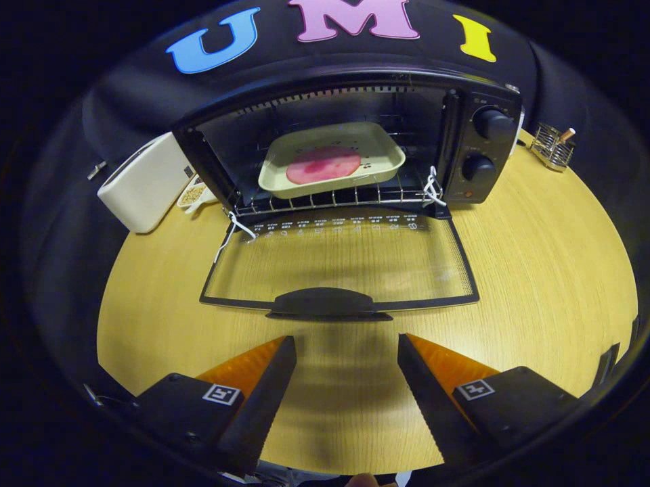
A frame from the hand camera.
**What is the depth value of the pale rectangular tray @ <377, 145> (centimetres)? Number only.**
23.4

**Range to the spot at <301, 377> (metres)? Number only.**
0.172

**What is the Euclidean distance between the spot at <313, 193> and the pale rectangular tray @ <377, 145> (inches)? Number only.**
4.0

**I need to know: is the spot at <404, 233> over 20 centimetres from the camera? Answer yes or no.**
Yes

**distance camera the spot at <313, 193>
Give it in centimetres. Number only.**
24.5

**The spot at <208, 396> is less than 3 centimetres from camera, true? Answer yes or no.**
No

